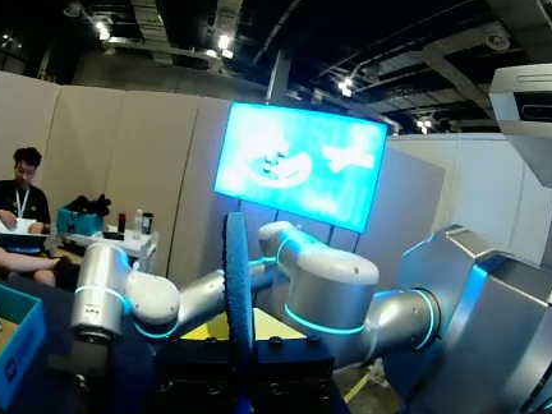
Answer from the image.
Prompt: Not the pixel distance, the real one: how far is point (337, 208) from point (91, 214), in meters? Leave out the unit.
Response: 1.659

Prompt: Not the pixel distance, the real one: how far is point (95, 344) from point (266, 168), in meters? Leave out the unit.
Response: 1.495

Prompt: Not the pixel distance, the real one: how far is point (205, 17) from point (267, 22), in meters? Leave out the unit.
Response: 1.300

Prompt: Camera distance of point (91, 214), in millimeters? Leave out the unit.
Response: 1583

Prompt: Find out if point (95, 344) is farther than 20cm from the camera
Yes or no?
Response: Yes.

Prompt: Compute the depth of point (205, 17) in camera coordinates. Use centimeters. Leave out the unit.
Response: 442.7

